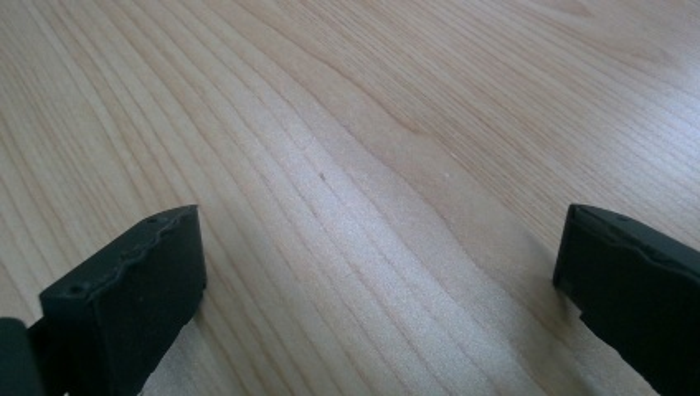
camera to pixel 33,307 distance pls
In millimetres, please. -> 92 millimetres.
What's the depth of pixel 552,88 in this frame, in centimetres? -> 12.5 centimetres.
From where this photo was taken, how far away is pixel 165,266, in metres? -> 0.065 metres.
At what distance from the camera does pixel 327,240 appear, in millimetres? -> 101 millimetres.
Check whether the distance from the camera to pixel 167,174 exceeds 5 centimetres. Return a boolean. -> True
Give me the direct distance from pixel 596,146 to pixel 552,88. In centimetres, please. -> 2.5 centimetres.
